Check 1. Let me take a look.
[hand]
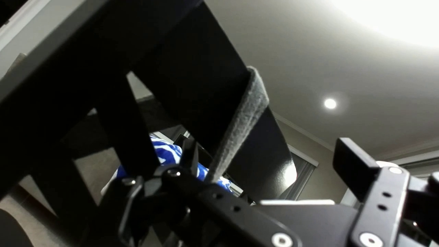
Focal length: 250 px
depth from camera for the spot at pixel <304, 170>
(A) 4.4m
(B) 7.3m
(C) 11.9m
A
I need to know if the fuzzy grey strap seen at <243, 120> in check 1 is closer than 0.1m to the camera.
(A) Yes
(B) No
B
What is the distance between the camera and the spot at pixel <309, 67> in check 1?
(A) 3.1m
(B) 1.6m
A
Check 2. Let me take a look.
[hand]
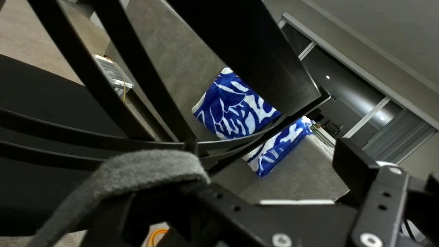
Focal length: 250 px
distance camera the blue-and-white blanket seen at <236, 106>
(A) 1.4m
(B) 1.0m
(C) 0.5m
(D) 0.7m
A
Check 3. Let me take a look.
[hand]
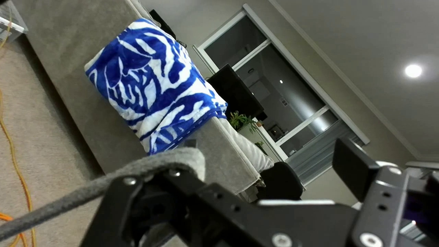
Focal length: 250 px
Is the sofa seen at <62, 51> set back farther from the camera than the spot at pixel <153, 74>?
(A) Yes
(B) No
A
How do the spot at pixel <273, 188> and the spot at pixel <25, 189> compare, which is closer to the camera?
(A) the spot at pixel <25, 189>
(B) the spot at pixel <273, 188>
A
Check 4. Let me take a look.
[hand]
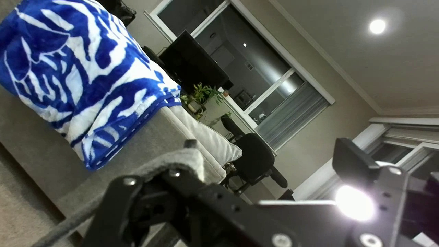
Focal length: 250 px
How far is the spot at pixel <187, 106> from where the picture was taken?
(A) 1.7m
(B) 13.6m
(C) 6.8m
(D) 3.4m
D
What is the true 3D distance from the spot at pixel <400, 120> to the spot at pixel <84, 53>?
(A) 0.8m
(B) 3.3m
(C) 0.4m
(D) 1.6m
B
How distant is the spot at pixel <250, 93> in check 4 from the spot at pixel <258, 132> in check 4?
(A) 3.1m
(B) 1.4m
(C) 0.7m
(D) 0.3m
C
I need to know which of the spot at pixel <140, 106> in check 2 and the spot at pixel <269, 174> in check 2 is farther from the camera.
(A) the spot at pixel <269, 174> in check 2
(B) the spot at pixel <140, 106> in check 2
B
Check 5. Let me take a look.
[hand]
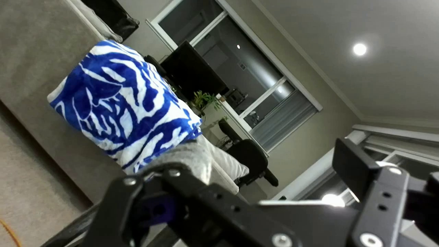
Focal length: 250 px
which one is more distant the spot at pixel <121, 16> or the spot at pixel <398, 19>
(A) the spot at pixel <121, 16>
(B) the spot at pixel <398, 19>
A
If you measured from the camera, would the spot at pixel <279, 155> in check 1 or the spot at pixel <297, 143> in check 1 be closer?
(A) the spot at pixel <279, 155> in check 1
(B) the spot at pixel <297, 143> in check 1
A
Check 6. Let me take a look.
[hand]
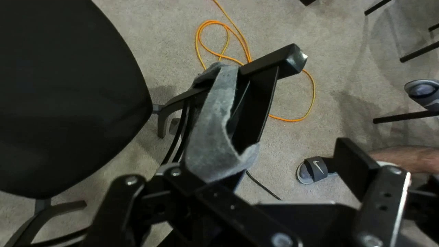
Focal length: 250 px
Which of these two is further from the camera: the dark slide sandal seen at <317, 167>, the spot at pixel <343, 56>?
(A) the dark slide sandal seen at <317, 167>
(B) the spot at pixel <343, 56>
B
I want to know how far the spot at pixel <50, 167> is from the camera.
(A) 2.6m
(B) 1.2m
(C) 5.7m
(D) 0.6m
D
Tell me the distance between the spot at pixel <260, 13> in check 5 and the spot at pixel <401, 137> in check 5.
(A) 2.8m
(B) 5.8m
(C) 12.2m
A
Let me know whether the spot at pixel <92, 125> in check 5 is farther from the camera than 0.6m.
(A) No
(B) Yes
B
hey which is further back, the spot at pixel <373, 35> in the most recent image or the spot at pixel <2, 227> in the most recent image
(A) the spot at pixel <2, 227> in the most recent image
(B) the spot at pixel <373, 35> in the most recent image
B
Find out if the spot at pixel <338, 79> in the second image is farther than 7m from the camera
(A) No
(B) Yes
A
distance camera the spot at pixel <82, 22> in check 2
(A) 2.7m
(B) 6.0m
A
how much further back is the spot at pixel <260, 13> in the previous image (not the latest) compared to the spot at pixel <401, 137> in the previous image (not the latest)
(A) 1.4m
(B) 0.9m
A
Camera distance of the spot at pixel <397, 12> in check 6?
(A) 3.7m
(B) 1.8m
B
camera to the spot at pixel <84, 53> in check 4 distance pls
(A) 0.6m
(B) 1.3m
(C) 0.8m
C
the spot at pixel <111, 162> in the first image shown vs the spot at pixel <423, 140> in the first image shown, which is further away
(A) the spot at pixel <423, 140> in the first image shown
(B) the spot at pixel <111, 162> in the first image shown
A
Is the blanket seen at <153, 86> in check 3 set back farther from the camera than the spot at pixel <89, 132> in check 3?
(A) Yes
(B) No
B
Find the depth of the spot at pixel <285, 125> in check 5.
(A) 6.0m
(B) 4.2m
B
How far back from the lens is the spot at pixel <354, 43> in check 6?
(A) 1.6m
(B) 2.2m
A
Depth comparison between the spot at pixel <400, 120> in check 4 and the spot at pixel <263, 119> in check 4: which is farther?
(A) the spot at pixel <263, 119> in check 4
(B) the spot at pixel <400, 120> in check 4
A
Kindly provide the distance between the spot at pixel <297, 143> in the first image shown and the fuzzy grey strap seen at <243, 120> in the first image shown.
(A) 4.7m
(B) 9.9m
A
